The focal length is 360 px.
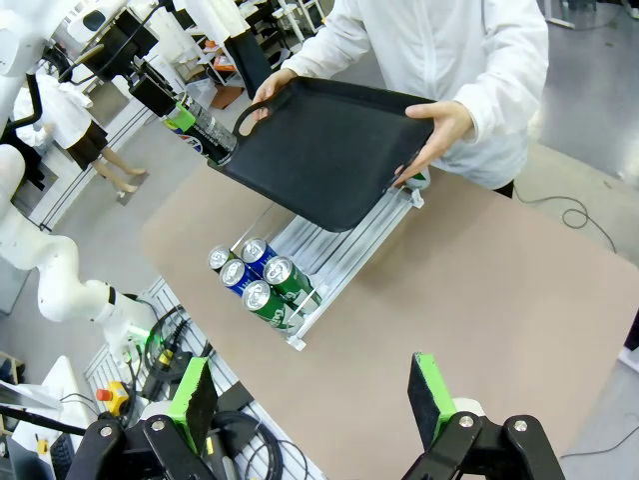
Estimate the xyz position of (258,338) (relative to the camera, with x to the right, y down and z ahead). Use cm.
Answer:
(-12.3, 19.1, 78.0)

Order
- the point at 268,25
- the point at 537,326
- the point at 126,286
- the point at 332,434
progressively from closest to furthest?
the point at 537,326 → the point at 332,434 → the point at 126,286 → the point at 268,25

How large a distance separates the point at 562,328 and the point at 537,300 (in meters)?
0.064

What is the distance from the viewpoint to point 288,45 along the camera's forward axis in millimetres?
3172

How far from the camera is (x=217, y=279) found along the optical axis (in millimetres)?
925

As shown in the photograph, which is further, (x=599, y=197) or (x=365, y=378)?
(x=599, y=197)

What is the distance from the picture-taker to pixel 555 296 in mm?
487

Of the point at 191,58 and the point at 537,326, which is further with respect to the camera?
the point at 191,58

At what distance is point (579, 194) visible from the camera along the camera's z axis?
1.387m

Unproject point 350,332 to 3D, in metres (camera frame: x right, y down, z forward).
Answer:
(0.069, 0.150, 0.664)

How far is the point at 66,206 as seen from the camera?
3825 millimetres

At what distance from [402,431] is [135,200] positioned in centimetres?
311.3

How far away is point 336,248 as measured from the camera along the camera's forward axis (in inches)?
30.45

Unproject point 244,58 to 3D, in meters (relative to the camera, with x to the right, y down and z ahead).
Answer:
(-0.455, -1.254, 2.119)

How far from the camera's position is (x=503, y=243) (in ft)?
1.906

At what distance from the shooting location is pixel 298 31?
9.264ft

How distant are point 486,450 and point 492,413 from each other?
0.471m

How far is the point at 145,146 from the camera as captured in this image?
11.748 ft

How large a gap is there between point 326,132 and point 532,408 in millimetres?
560

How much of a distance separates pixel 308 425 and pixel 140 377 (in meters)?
0.491

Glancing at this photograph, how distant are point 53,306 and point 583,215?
76.38 inches

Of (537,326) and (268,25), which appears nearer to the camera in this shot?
(537,326)

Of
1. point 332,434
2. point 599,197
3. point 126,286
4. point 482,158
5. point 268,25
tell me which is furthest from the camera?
point 268,25
